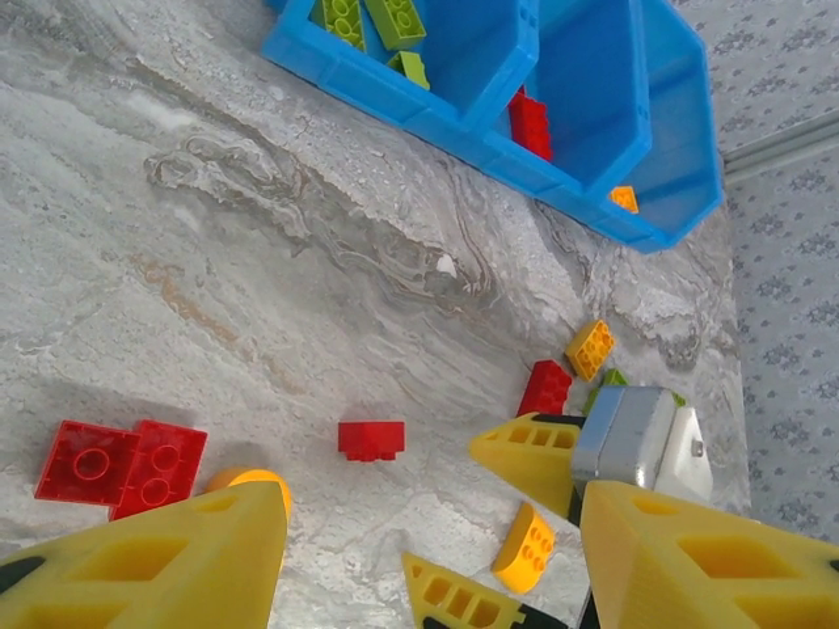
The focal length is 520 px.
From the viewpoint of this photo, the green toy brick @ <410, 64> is 389 millimeters away.
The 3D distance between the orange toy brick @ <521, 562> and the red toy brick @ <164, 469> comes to 272 millimeters.
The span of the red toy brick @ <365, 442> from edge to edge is 25 millimeters.
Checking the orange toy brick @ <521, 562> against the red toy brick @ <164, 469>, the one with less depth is the red toy brick.
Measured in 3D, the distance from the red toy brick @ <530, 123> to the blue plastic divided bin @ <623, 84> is 88 millimeters.
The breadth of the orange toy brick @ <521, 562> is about 36 millimeters.
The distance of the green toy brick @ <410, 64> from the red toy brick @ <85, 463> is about 335 millimeters.
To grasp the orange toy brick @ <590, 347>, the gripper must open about 36 millimeters.
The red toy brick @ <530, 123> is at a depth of 495 millimeters.
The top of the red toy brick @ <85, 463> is 41 millimeters above the work surface.
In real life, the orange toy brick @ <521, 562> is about 58 millimeters long.
